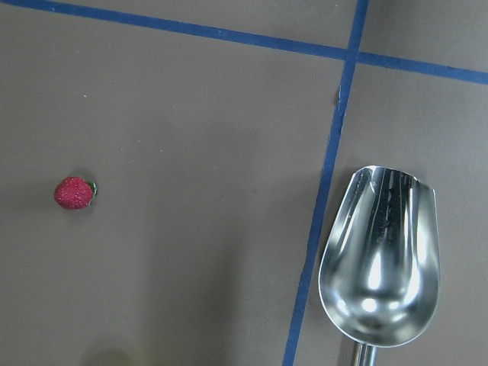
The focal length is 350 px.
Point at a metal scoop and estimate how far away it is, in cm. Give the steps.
Pixel: (378, 274)
Opposite edges: (379, 166), (379, 346)
Size in pixels = 346 − 166 = 180 px
Physical size ≈ 14.9 cm
Distance = focal length × physical size ÷ size in pixels = 350 × 14.9 ÷ 180 = 29.0 cm
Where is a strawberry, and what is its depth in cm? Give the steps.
Pixel: (75, 194)
Opposite edges: (67, 209), (81, 179)
Size in pixels = √((81 − 67)² + (209 − 179)²) = 33 px
Physical size ≈ 3.0 cm
Distance = focal length × physical size ÷ size in pixels = 350 × 3.0 ÷ 33 = 31.8 cm
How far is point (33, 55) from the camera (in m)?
0.340
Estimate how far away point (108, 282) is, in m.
0.343
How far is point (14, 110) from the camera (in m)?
0.344
